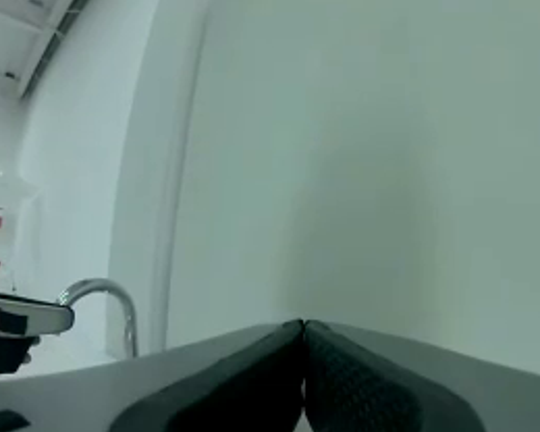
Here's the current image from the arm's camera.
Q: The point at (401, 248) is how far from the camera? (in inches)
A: The point at (401, 248) lies at roughly 16.2 in from the camera.
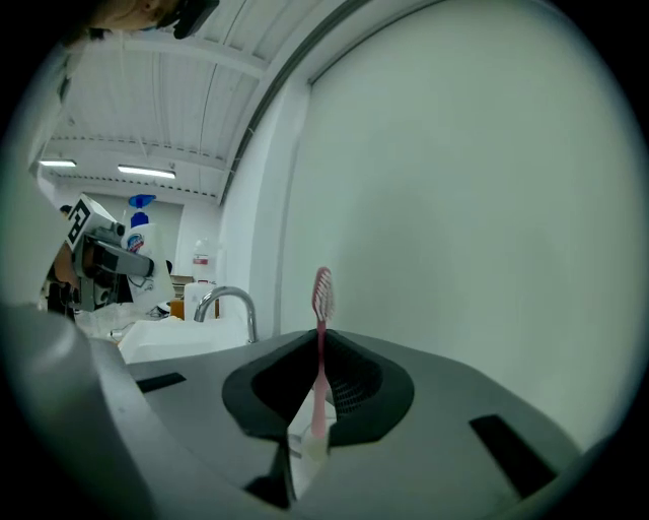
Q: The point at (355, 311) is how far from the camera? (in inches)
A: The point at (355, 311) lies at roughly 14.3 in from the camera.
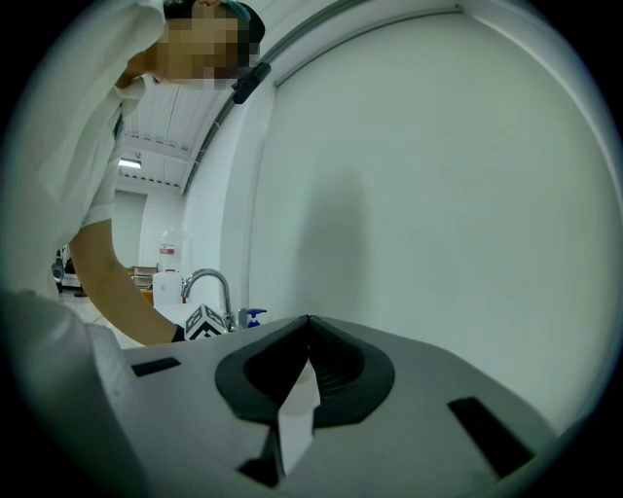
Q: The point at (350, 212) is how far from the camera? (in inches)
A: The point at (350, 212) lies at roughly 15.6 in from the camera.
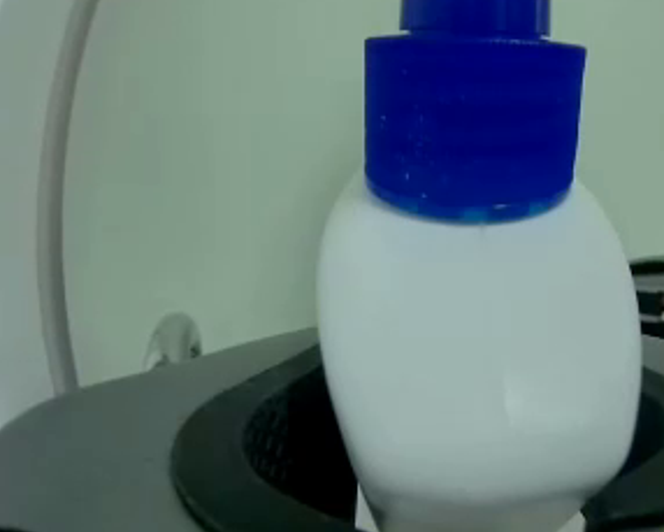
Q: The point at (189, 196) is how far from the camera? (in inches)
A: The point at (189, 196) lies at roughly 17.6 in from the camera.
